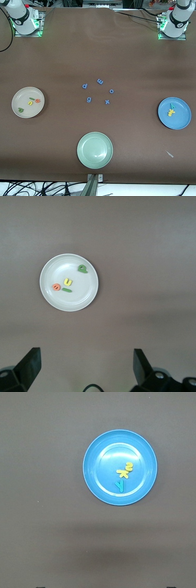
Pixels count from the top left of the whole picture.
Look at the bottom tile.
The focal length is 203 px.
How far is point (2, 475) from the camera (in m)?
0.57
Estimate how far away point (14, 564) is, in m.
0.61
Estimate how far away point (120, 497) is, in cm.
56.4
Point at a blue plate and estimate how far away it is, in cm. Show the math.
Position in the image: (102, 484)
Edges: (120, 429), (120, 505)
Size in pixels = 505 − 429 = 76 px
True size ≈ 19.9 cm
Distance = focal length × true size / size in pixels = 203 × 19.9 / 76 = 53.2 cm
